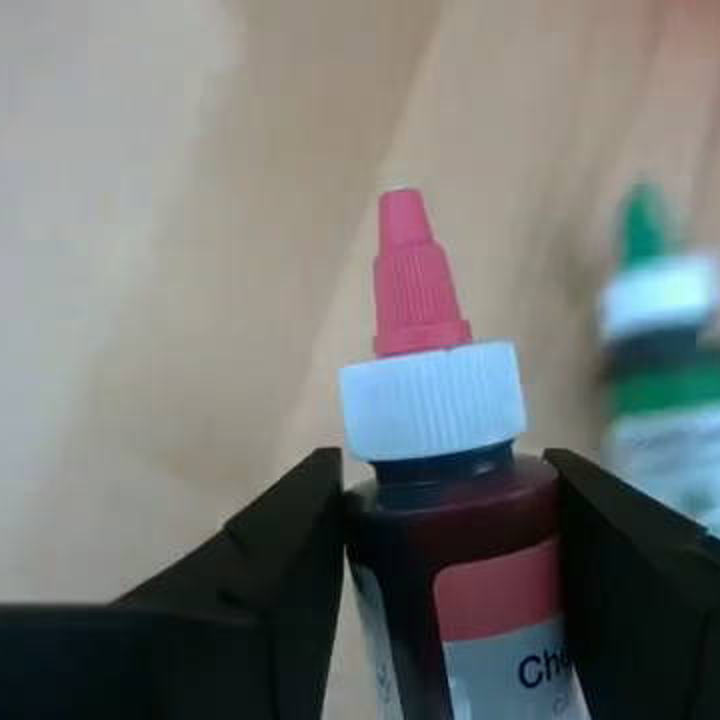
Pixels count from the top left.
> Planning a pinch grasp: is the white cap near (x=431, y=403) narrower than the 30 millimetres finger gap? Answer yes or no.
Yes
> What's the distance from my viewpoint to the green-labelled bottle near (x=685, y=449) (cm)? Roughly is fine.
16
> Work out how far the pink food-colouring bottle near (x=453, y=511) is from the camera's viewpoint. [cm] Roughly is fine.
8
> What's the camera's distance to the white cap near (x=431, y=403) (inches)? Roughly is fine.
3
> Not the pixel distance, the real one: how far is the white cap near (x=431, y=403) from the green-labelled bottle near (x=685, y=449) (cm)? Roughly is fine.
10
